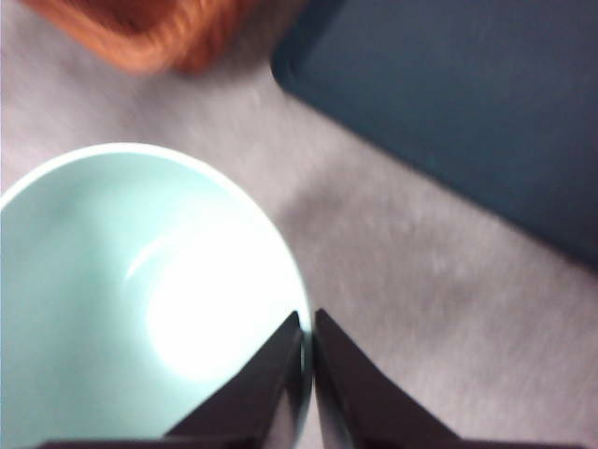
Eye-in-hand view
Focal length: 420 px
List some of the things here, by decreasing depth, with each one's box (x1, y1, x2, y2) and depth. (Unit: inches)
1. dark blue tray: [273, 0, 598, 268]; 9.5 in
2. orange basket: [21, 0, 259, 73]; 9.2 in

